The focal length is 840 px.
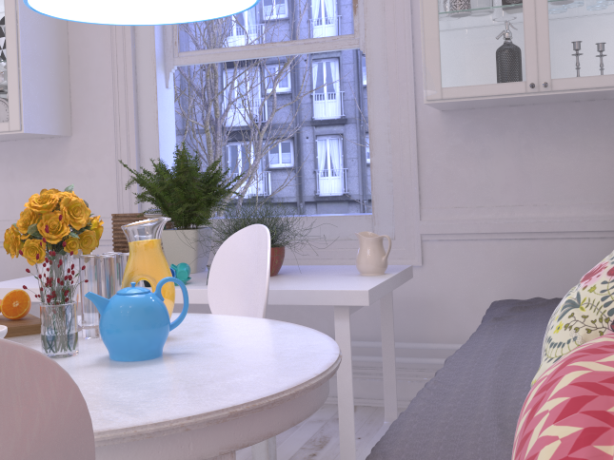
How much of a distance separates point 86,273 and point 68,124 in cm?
236

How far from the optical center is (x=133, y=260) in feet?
5.98

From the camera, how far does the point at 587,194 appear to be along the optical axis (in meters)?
3.39

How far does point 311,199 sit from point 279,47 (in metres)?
3.42

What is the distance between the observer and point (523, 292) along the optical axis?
349 centimetres

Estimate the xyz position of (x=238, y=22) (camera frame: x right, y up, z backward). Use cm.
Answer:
(-32, 98, -394)

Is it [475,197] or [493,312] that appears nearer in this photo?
[493,312]

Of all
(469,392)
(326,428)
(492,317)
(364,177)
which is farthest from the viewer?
(364,177)

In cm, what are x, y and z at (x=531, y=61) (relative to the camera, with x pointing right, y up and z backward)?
(80, 61, -304)

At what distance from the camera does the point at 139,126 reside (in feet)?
13.1

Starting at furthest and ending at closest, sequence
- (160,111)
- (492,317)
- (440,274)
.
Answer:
1. (160,111)
2. (440,274)
3. (492,317)

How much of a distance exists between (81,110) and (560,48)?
7.41ft

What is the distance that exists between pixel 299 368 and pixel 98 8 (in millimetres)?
1212

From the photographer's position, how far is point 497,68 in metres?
3.07

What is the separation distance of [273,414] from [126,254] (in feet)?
2.17

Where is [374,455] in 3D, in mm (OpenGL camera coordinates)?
(115, -388, -1490)

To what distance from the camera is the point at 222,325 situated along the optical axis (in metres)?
2.01

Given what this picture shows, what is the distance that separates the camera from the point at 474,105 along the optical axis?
3.34 meters

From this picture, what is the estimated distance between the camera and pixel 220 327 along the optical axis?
1981mm

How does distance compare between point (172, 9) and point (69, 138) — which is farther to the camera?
point (69, 138)

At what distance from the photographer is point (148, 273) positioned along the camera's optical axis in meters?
1.82

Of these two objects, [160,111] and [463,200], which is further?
[160,111]

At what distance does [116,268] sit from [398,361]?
1.96 meters
